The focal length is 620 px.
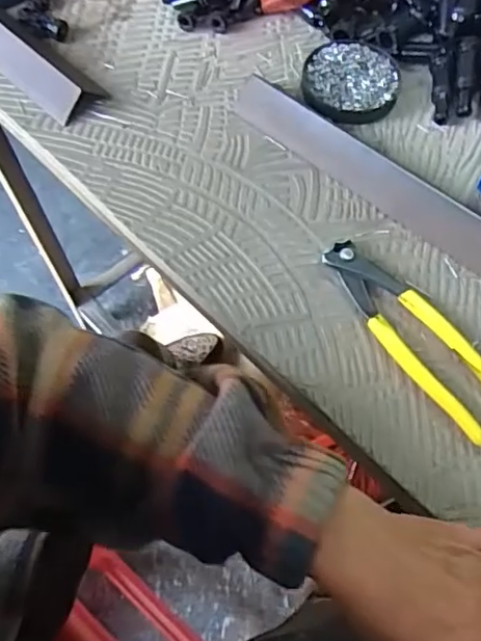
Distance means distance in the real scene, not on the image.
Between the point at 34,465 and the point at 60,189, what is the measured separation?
3.975 feet

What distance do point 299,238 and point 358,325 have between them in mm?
82

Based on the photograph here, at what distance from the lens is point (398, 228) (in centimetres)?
46.8

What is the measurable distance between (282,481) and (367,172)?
0.258 meters

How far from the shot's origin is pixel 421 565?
31.7cm

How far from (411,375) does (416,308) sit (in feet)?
0.162

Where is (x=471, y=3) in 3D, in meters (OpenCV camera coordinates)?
(0.202, -0.278, 0.518)

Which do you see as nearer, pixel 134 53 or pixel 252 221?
pixel 252 221

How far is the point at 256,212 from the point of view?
472 mm

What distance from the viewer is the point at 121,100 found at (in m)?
0.523

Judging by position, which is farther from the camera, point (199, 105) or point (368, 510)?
point (199, 105)

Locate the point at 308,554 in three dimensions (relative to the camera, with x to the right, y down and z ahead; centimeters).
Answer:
(3.3, 11.2, 30.8)

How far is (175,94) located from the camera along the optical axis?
0.530m

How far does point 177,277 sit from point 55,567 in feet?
1.102

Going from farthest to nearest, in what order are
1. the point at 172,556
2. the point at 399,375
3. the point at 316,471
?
1. the point at 172,556
2. the point at 399,375
3. the point at 316,471

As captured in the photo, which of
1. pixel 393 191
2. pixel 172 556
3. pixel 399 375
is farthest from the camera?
pixel 172 556

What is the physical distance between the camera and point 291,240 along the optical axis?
0.461m

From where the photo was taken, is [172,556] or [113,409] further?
[172,556]

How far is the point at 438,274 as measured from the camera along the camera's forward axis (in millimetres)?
452

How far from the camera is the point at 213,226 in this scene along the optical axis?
46.6 centimetres

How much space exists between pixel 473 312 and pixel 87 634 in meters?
0.500

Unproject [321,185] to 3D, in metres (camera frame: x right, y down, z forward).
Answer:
(0.065, -0.109, 0.488)

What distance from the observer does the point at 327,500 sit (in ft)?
1.039
